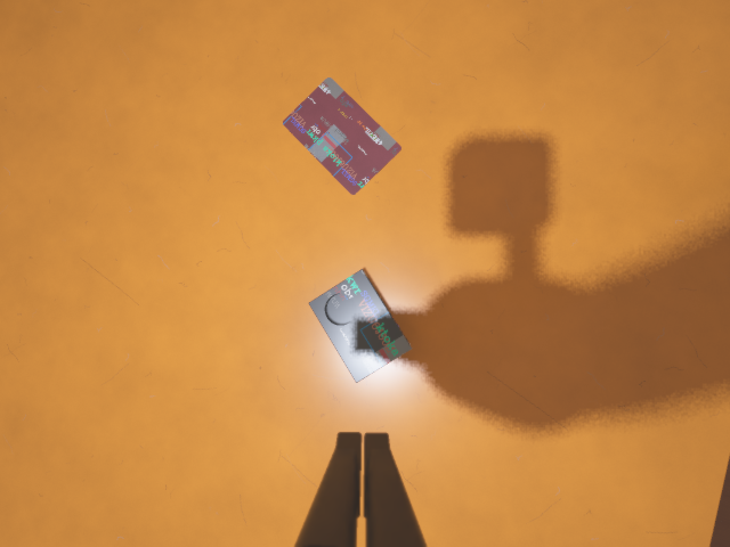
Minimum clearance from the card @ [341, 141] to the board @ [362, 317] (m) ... 0.060
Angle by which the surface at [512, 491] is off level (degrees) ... 0
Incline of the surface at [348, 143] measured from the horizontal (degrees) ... 0
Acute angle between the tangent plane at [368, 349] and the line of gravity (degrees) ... 90
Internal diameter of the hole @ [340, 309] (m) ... 0.024
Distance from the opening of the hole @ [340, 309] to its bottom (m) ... 0.008
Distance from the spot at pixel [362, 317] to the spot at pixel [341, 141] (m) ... 0.140
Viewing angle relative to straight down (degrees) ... 8
